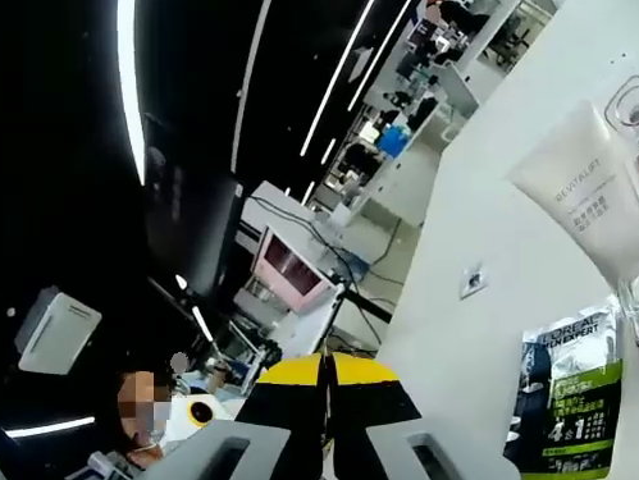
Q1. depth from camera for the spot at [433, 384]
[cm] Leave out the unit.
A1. 32

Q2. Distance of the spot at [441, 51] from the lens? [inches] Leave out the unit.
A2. 126

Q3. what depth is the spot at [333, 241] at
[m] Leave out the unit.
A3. 3.92

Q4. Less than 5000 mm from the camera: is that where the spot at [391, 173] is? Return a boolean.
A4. true

